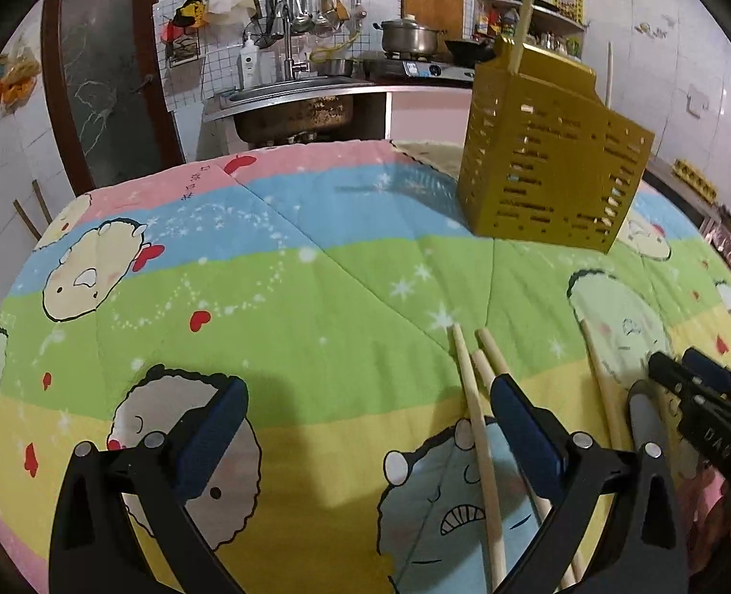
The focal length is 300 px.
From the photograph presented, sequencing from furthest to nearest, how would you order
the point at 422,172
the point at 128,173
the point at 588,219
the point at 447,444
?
the point at 128,173
the point at 422,172
the point at 588,219
the point at 447,444

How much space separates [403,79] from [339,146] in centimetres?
91.2

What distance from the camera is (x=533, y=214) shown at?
19.7 centimetres

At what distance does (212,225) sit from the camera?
218 mm

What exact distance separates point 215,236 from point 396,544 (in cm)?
23.0

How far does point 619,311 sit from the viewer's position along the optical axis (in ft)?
0.519

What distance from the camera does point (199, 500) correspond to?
3.55 inches

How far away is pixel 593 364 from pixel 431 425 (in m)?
0.107

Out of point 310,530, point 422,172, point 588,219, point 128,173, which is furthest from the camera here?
point 128,173

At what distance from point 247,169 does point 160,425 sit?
0.268 metres

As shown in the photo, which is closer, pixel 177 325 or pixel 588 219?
pixel 177 325

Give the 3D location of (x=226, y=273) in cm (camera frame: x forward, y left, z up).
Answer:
(18.1, 9.3, 1.5)

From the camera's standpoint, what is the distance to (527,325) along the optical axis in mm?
154

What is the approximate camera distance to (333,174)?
0.265 m

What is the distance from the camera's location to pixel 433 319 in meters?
0.160

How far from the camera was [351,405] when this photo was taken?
0.127 metres

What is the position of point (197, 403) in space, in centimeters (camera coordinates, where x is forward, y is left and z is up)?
(12.3, 8.3, -5.3)

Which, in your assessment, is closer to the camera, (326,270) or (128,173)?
(326,270)

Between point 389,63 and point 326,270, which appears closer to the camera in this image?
point 326,270

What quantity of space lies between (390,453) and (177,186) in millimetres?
341

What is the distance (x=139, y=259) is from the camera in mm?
193

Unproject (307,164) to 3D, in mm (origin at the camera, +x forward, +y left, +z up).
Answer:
(281, 60, 137)

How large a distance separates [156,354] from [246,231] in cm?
11.5
